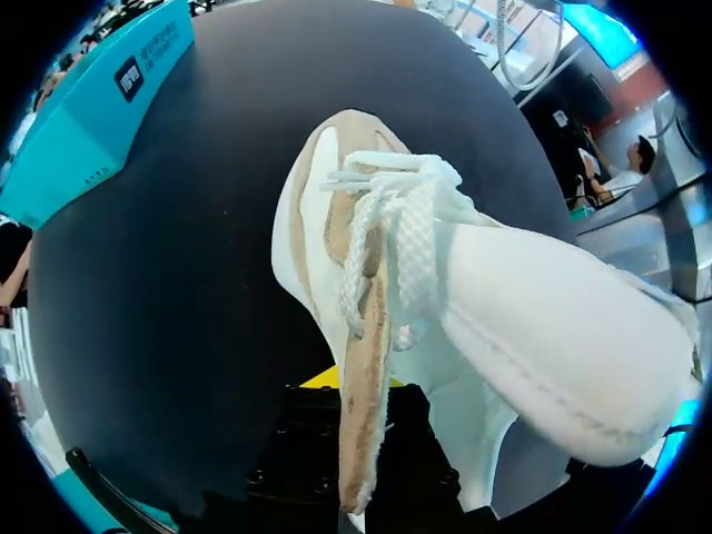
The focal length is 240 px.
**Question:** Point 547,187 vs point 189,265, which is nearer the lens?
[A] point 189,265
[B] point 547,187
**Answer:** [A] point 189,265

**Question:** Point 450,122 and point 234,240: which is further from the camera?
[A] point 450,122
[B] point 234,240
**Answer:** [A] point 450,122

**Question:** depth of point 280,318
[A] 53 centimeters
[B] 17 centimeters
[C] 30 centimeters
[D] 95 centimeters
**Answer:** [B] 17 centimeters

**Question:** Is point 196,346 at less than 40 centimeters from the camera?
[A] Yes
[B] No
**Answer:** [A] Yes

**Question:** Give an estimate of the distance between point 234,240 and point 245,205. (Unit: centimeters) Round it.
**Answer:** 3 centimeters

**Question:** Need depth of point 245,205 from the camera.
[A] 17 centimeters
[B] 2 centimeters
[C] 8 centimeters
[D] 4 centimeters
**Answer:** [A] 17 centimeters

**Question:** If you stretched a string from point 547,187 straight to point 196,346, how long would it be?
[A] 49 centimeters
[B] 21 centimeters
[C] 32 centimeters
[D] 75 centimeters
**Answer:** [A] 49 centimeters

